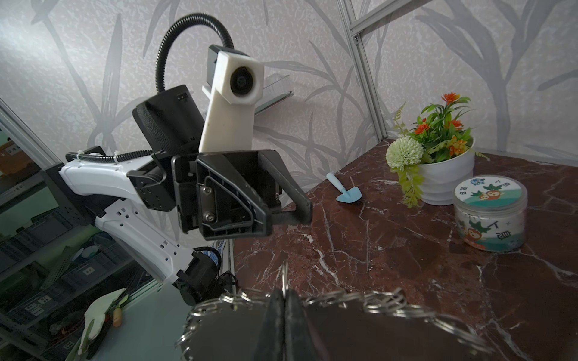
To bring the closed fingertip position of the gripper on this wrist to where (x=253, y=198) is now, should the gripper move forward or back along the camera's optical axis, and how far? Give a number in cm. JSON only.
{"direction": "forward", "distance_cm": 3.5}

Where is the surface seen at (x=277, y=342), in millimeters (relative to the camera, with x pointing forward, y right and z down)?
(63, -1, 47)

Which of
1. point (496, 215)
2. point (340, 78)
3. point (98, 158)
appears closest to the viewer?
point (496, 215)

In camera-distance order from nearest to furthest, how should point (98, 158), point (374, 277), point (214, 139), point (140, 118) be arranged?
point (214, 139) → point (140, 118) → point (98, 158) → point (374, 277)

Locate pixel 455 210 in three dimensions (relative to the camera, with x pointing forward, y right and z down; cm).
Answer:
(35.4, 30.5, 4.7)

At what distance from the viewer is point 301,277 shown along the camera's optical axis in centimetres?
47.4

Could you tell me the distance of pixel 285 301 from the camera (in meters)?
0.082

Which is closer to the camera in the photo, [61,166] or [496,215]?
[496,215]

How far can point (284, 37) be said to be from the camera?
68.3 cm

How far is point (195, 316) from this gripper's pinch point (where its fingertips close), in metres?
0.068

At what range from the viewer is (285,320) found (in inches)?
2.84

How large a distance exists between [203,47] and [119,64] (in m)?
0.242

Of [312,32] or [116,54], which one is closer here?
[116,54]

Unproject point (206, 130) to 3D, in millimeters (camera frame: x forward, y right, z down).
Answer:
(175, -65, -42)

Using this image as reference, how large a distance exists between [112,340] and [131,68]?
767 mm

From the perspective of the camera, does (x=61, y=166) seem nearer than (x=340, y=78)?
Yes

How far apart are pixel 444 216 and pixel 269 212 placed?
463 millimetres

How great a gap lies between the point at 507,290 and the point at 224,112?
433mm

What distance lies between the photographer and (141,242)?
0.411m

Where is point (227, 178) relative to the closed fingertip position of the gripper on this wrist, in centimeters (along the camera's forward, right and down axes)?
(4.8, -3.7, -5.3)

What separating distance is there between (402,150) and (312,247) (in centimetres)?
30.1

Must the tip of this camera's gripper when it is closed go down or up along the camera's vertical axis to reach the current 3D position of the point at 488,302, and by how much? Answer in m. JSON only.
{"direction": "down", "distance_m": 0.109}

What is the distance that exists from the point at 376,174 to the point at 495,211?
1.189 feet

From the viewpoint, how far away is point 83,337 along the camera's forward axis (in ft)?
1.988

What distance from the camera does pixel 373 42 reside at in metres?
0.684

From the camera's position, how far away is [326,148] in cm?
83.6

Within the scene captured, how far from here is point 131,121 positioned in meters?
0.632
